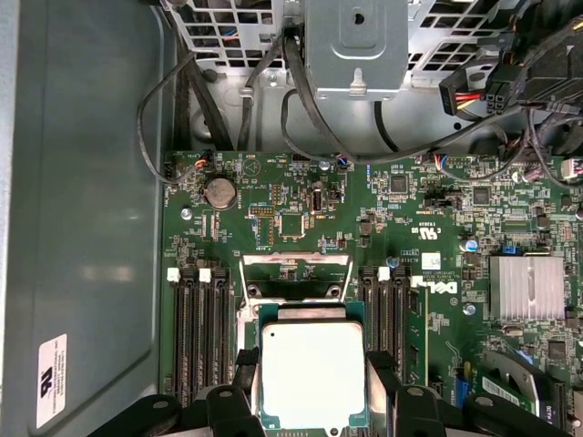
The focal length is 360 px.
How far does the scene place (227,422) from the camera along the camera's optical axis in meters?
0.09

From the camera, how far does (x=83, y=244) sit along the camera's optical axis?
0.16 m

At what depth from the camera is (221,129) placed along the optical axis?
26.1 cm

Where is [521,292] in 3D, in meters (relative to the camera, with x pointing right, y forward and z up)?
(0.153, 0.237, -0.046)

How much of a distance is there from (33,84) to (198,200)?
5.33 inches

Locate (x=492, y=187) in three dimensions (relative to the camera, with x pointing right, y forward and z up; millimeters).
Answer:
(141, 251, 26)

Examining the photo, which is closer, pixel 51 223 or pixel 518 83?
pixel 51 223

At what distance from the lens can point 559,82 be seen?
182 millimetres

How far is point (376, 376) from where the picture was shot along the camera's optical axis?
12.1 centimetres

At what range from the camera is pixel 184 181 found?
24.9 centimetres

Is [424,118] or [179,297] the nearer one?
[179,297]

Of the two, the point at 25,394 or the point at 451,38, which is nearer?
the point at 25,394

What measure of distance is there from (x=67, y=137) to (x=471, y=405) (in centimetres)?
16.9

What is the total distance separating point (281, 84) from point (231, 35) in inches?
2.26

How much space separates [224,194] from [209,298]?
0.232 ft

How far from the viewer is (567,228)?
249 mm

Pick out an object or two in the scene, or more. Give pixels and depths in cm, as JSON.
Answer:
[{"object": "cpu cover", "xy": [294, 273], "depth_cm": 24.7}]

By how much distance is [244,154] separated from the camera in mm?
251
